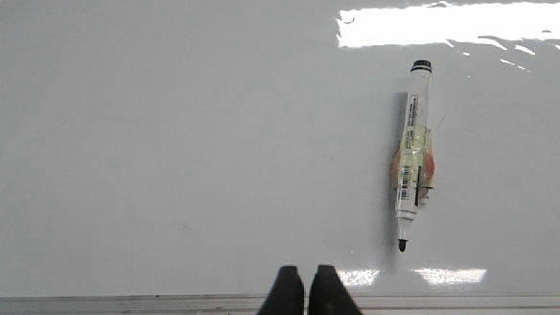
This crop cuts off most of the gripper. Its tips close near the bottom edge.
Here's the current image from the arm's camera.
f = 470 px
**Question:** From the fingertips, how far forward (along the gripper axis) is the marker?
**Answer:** 21.0 centimeters

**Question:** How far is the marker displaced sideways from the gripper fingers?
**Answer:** right: 7.6 centimeters

